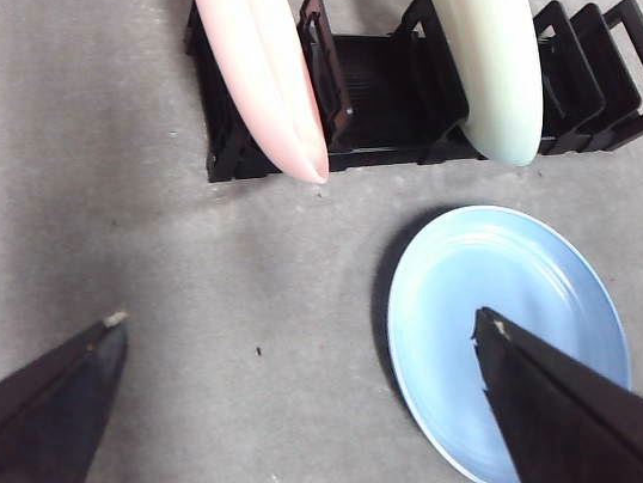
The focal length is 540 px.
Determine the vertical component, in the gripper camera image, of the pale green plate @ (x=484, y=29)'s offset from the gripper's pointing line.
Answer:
Nudge it 2.0 inches up.
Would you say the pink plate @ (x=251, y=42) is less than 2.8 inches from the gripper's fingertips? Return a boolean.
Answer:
False
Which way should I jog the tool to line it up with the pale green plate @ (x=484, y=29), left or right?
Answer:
Right!
